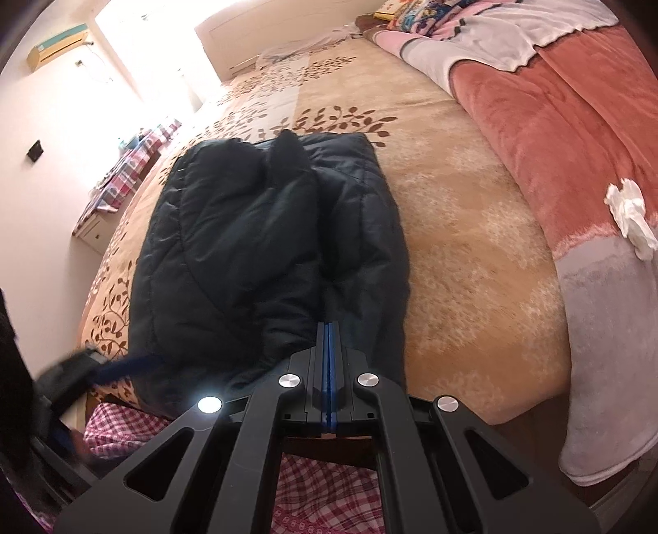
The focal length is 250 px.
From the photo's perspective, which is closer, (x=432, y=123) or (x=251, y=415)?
(x=251, y=415)

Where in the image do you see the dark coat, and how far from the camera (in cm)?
(267, 255), 17.5 cm

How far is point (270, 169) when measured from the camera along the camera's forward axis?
196 millimetres

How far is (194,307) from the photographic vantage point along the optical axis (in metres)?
0.18

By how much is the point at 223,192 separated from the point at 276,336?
0.13m

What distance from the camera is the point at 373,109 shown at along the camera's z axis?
16.46 inches

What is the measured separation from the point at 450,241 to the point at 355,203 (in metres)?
0.11

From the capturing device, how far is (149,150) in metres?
1.48

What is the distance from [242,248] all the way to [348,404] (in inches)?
5.45

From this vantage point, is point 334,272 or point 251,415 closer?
point 251,415

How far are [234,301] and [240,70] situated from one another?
2.06m

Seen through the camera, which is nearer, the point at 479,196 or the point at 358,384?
the point at 358,384

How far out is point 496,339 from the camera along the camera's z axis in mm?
178

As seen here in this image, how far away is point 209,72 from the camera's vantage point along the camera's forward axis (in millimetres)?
2425

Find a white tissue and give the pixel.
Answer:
[631, 218]

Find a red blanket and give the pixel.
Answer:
(568,123)

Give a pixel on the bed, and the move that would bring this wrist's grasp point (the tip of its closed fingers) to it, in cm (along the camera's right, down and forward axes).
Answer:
[465, 255], offset (13.3, -5.2, 9.5)

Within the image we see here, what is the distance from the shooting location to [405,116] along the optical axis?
376 millimetres

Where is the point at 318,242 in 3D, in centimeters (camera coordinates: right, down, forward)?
(-0.8, -2.2, 19.7)

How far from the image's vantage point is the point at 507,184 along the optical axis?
246 mm

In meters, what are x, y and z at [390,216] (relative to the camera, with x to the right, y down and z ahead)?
(0.050, -0.044, 0.200)
